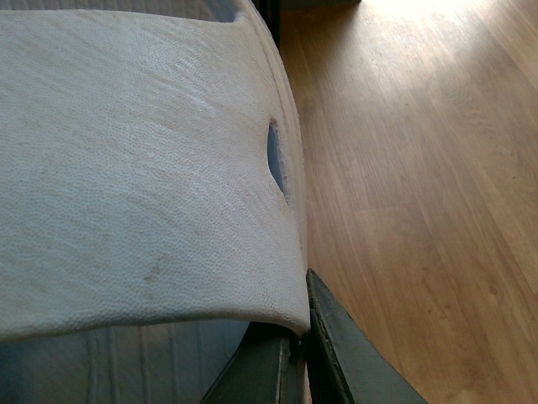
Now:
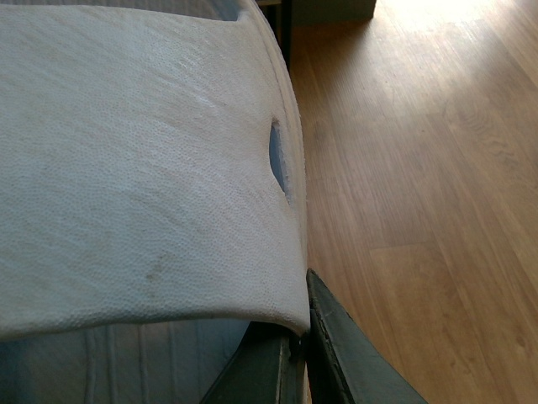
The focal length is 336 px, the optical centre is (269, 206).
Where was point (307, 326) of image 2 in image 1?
on the gripper
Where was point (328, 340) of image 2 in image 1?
on the gripper
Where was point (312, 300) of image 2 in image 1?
on the gripper
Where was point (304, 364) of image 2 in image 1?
on the gripper
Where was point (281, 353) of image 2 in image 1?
on the gripper
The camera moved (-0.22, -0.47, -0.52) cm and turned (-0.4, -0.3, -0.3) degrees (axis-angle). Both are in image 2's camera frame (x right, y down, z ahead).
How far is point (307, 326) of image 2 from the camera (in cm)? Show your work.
Same point in image 1: it moves with the camera, so can't triangulate
Depth by eye ≈ 7.5 cm
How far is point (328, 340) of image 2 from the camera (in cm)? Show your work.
Same point in image 1: it moves with the camera, so can't triangulate
Depth by eye ≈ 6.8 cm
